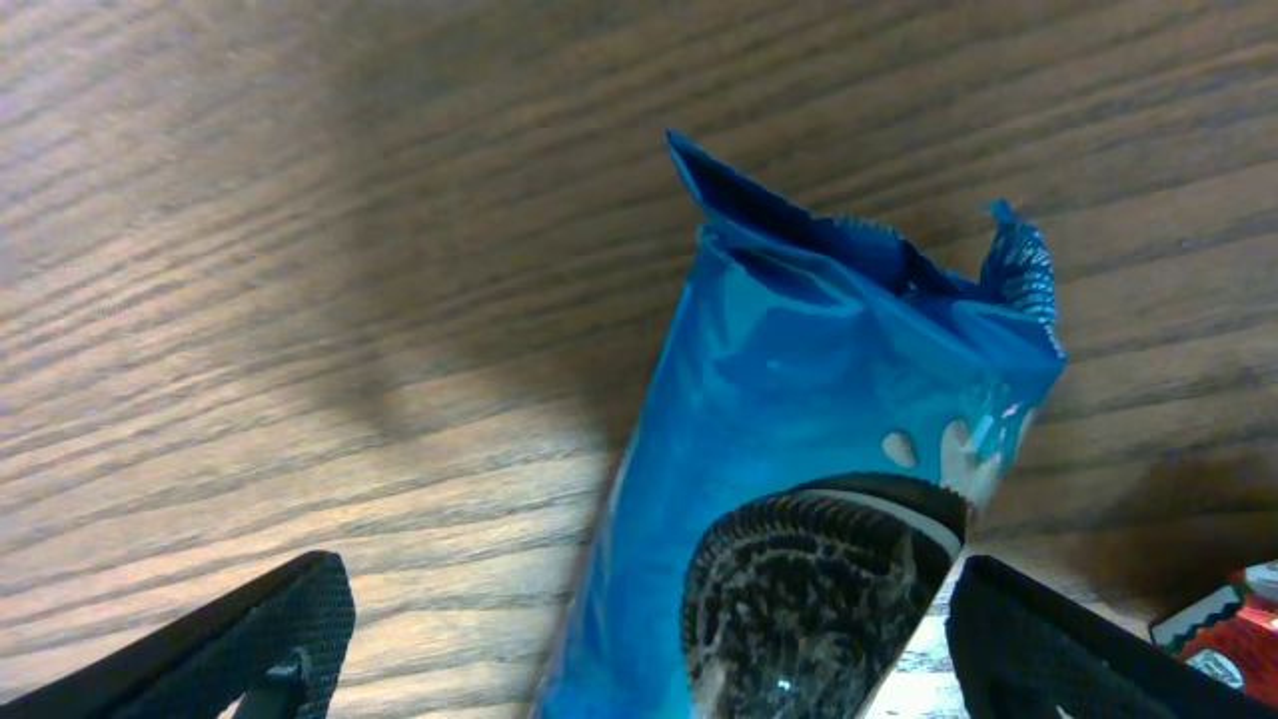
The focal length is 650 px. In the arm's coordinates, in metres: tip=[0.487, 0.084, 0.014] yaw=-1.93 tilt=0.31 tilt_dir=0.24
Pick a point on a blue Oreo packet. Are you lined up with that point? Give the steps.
Blue Oreo packet: at (853, 362)
Spot straight below the gripper: (639, 590)
Gap right in the picture ≈ 0.025 m
Gap up in the picture ≈ 0.041 m
Picture right, in the arm's axes = (cos(yaw), sin(yaw)) = (cos(-1.93), sin(-1.93)) = (-0.352, -0.936)
Picture up, in the arm's axes = (-sin(yaw), cos(yaw)) = (0.936, -0.352)
Move = gap right × picture right + gap up × picture up = 0.025 × (-0.352, -0.936) + 0.041 × (0.936, -0.352) = (0.030, -0.038) m
Goal = tip + move = (0.487, 0.084) + (0.030, -0.038) = (0.517, 0.046) m
Length of the move = √(0.030² + (-0.038)²) = 0.048 m
Lined up (within 0.02 m)? 0.048 ≥ 0.02, so no
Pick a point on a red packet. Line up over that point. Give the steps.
Red packet: at (1223, 636)
Spot straight below the gripper: (639, 590)
Gap right in the picture ≈ 0.082 m
Gap up in the picture ≈ -0.003 m
Picture right, in the arm's axes = (cos(yaw), sin(yaw)) = (cos(-1.93), sin(-1.93)) = (-0.352, -0.936)
Picture up, in the arm's axes = (-sin(yaw), cos(yaw)) = (0.936, -0.352)
Move = gap right × picture right + gap up × picture up = 0.082 × (-0.352, -0.936) + (-0.003) × (0.936, -0.352) = (-0.032, -0.076) m
Goal = tip + move = (0.487, 0.084) + (-0.032, -0.076) = (0.455, 0.008) m
Length of the move = √((-0.032)² + (-0.076)²) = 0.082 m
Lined up already (within 0.02 m)? 0.082 ≥ 0.02, so no
